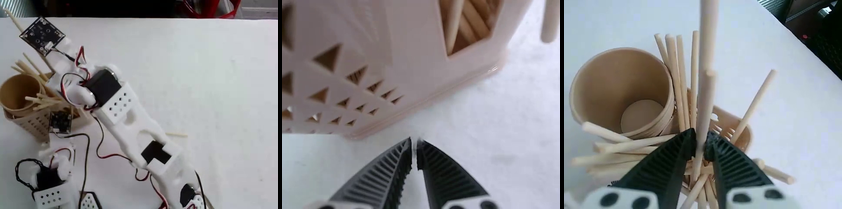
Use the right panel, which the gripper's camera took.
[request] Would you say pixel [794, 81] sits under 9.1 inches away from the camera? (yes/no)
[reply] no
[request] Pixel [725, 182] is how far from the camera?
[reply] 3.4 inches
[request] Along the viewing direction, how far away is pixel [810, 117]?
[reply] 14.0 inches
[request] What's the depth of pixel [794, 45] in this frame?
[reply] 15.8 inches
